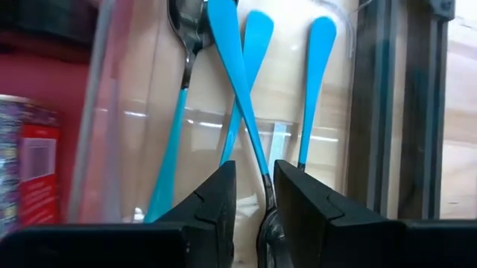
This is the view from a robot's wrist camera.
| the blue-handled spoons at (238, 82) offset from the fingertips along pointing direction | 2.4 in |
| the blue-handled spoons at (238, 82) offset from gripper (L/R) | Left by 0.4 in |
